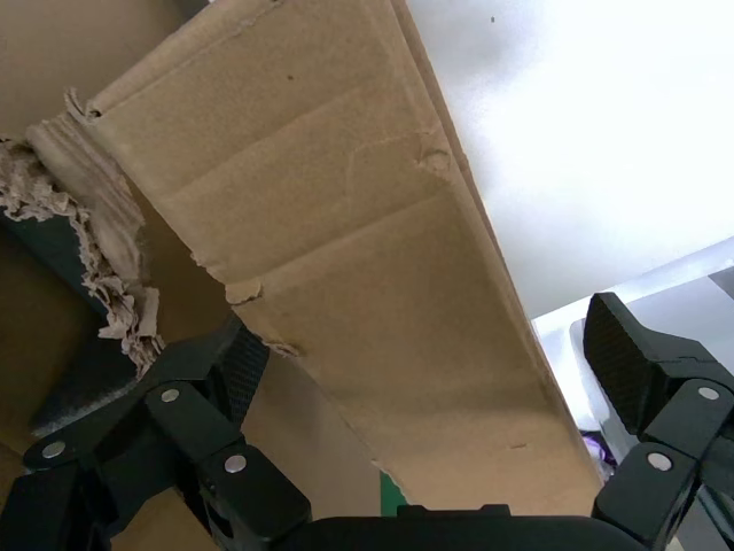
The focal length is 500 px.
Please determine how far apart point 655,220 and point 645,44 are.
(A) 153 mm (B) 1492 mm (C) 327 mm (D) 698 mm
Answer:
(A)
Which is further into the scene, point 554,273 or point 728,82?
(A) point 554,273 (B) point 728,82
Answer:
(A)
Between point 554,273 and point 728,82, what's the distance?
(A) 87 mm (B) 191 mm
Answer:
(B)
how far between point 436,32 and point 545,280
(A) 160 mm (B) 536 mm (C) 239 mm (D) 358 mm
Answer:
(C)
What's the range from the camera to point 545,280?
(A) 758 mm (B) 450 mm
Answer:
(B)
